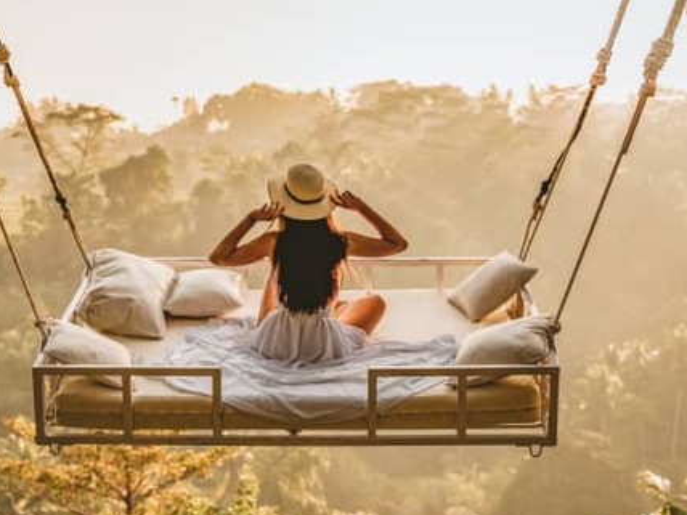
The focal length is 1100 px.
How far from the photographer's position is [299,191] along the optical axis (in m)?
4.37

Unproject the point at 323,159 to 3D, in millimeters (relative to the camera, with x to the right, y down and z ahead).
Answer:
(-661, -3199, 36079)

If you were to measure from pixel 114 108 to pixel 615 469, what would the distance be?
66.7ft

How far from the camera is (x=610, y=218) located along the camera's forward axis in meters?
38.6

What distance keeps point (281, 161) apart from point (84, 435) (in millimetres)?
29638

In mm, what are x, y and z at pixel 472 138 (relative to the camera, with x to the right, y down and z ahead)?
(4494, -4139, 38711)

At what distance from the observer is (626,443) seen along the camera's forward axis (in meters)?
29.0

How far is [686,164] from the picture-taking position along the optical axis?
41350 mm

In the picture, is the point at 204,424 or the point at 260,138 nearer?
the point at 204,424

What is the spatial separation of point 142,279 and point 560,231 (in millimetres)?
34379

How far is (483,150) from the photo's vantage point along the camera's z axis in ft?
127

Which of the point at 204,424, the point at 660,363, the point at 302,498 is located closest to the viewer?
the point at 204,424

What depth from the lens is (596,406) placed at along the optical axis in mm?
29010

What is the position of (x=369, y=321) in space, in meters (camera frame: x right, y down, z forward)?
(0.12, 0.29, 4.95)

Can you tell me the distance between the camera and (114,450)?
13112 mm

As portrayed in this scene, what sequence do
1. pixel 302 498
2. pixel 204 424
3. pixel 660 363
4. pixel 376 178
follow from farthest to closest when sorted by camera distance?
pixel 376 178, pixel 660 363, pixel 302 498, pixel 204 424

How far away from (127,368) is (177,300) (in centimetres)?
142

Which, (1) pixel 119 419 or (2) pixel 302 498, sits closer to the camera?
(1) pixel 119 419

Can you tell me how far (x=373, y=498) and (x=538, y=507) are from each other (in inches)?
166

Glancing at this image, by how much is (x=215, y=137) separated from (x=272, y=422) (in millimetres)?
35643

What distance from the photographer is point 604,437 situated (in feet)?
89.8

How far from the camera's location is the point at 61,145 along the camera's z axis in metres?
35.9

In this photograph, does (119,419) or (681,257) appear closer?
(119,419)
